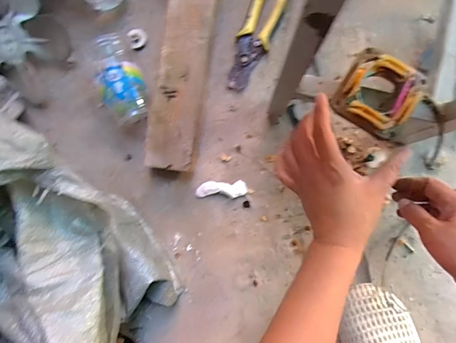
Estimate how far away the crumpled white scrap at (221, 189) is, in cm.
52.5
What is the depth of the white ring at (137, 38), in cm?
53.2
